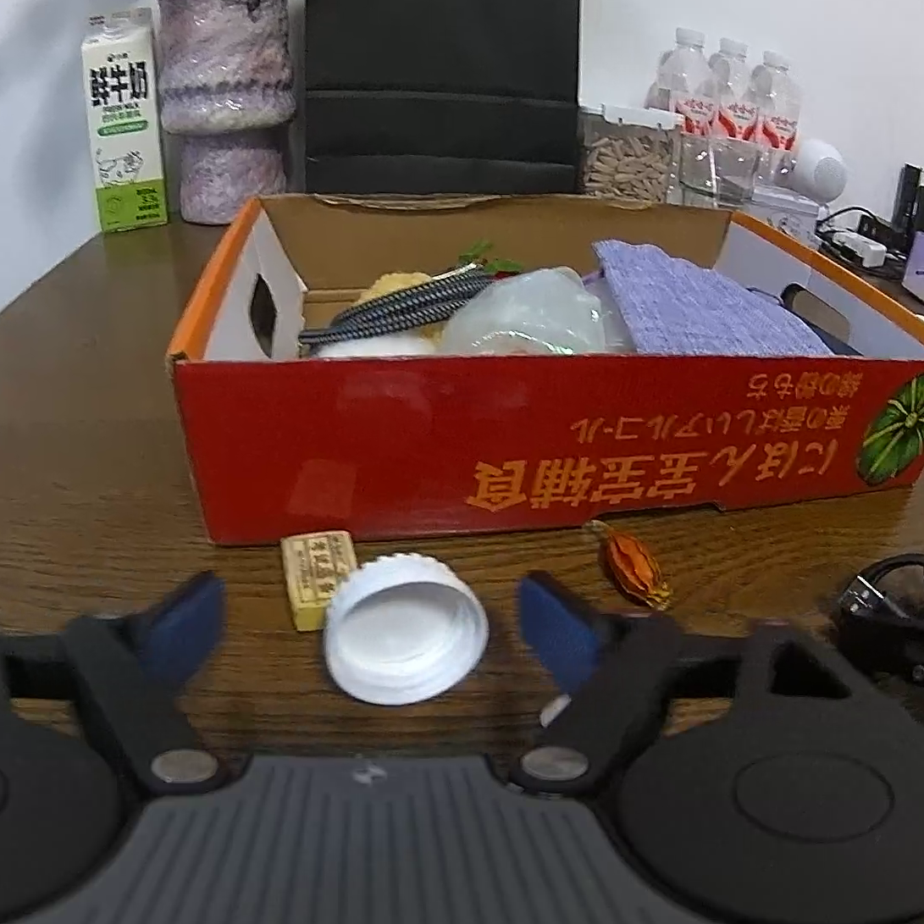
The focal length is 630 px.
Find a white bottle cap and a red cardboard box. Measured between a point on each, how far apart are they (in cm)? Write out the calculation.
White bottle cap: pixel (405, 643), depth ≈ 16.3 cm
Red cardboard box: pixel (547, 444), depth ≈ 18.8 cm
Gap across the image ≈ 6.9 cm
Depth gap = 18.8 − 16.3 = 2.5 cm
Total distance = √(gap across the image² + depth gap²) = √(6.9² + 2.5²) = 7.3 cm
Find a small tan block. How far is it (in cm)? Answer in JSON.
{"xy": [318, 579], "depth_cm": 18.3}
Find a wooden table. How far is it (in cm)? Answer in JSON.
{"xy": [22, 469], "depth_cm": 25.1}
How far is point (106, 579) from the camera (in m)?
0.198
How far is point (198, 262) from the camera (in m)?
0.487
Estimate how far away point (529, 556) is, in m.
0.204
